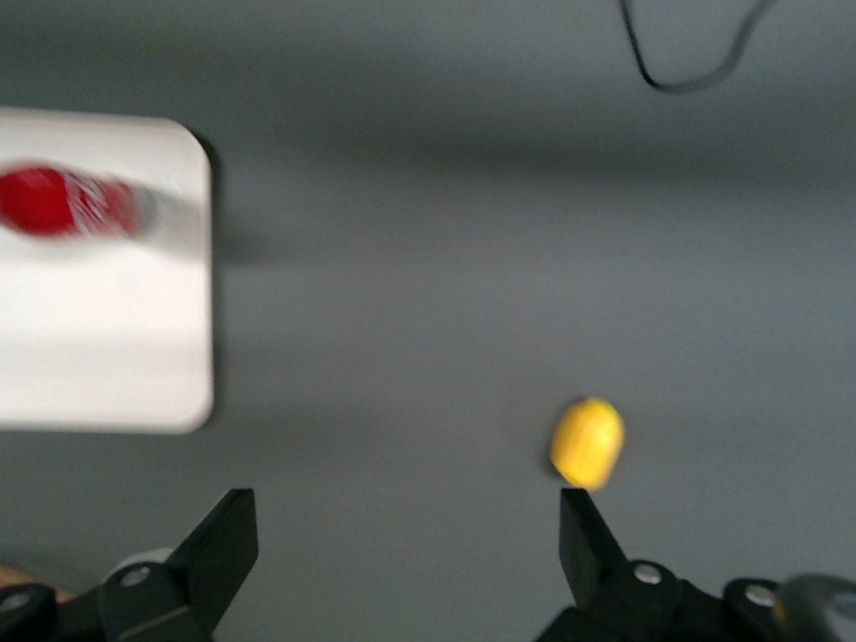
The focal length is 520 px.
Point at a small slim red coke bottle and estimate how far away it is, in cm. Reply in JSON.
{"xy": [46, 199], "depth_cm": 31.2}
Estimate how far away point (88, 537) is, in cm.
48.4
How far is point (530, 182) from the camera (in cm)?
47.0
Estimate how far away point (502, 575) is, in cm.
52.4
